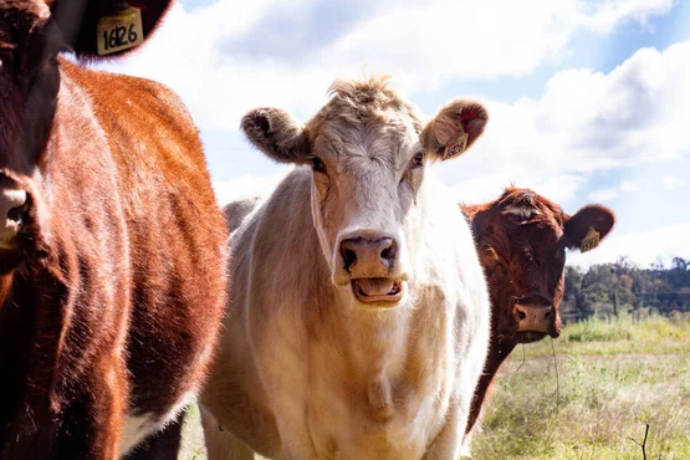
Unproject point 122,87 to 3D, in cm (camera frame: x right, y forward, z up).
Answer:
(-124, 530, 80)

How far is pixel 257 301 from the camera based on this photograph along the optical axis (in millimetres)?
5616

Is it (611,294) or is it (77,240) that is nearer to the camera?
(77,240)

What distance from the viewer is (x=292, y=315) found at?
17.0 feet

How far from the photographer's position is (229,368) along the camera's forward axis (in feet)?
19.8

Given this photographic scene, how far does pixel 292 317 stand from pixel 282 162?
850 mm

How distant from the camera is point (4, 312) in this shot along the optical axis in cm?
302

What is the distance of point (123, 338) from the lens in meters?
3.57

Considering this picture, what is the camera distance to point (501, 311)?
7.30 meters

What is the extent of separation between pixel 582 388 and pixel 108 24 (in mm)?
7943

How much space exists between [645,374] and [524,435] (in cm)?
435

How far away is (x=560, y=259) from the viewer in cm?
775

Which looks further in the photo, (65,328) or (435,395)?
(435,395)

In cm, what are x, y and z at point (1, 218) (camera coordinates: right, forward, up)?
(-93, 256, 3)

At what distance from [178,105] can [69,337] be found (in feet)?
10.1

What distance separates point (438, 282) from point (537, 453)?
11.3 ft

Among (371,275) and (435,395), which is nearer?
(371,275)

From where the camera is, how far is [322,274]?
5.12m

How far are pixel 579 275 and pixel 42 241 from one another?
3137cm

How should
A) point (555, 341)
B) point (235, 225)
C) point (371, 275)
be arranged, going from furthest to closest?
point (555, 341)
point (235, 225)
point (371, 275)

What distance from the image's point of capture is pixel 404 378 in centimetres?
508

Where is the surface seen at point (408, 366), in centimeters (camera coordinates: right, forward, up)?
(34, 507, -73)

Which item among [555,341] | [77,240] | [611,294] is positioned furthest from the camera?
[611,294]
